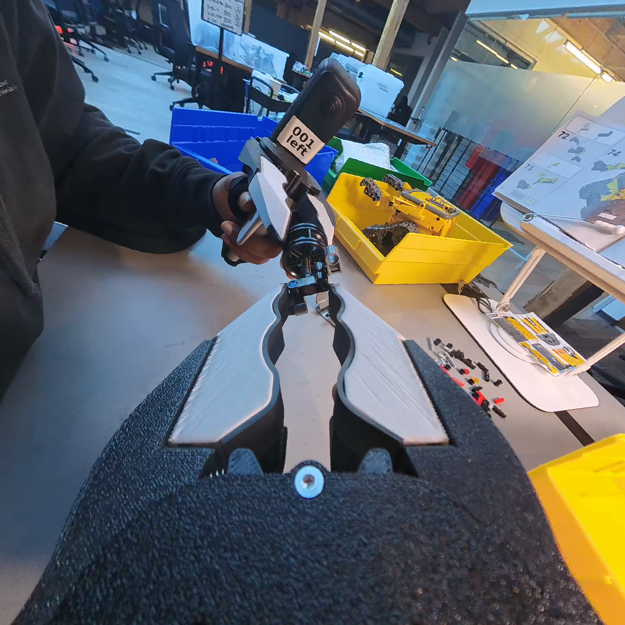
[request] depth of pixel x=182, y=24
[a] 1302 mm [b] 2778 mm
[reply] b
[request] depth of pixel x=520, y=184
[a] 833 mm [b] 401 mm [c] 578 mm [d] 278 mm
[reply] b
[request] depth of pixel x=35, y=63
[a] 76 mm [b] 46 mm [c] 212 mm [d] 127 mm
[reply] c
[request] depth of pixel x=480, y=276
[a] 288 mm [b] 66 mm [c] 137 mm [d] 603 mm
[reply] d
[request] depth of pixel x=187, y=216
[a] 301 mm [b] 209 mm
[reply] a
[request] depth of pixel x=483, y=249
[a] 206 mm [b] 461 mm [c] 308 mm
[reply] b
